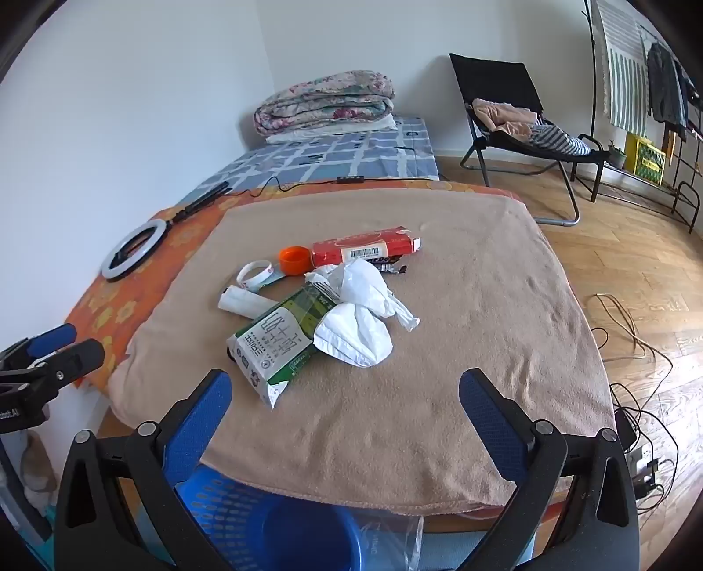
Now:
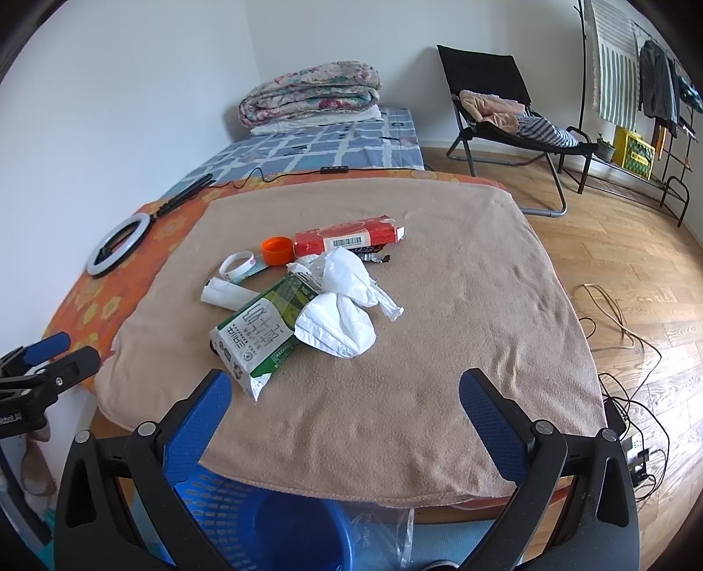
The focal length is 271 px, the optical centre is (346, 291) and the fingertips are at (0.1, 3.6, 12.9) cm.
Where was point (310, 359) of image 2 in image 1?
[327, 368]
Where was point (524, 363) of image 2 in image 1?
[537, 374]
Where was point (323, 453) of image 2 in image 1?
[338, 461]
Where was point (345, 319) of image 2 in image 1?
[363, 329]
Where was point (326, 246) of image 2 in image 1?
[344, 256]
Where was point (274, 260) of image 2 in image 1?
[292, 269]
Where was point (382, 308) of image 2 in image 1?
[398, 319]
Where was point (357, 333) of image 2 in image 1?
[375, 343]
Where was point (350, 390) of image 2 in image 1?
[366, 399]
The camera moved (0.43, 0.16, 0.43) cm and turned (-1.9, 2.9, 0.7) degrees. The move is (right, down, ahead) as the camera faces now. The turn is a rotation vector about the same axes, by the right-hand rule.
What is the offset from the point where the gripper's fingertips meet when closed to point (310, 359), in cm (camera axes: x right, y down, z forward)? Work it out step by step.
Match in image 1: (327, 368)
Lens distortion: small
With the camera's turn undone = (327, 368) rotated by (1.9, -2.9, -0.7) degrees = (314, 359)
Disparity in x = 314 - 310 = 4 px, too small to triangulate
Depth by eye ~ 27.2 cm
Right of the camera ~ -3.7 cm
Down from the camera ~ 7.0 cm
Offset = (right, down, depth) - fingertips = (-3.7, 7.0, 27.2) - (0.1, 3.6, 12.9) = (-3.8, 3.4, 14.3) cm
Between the fingers? no
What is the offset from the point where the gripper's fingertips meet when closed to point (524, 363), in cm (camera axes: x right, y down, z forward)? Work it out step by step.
Match in image 1: (537, 374)
Lens distortion: too large to triangulate
Depth by eye ~ 23.6 cm
Right of the camera ~ 19.0 cm
Down from the camera ~ 7.7 cm
Offset = (right, down, depth) - fingertips = (19.0, 7.7, 23.6) - (0.1, 3.6, 12.9) = (18.9, 4.1, 10.7) cm
Between the fingers? no
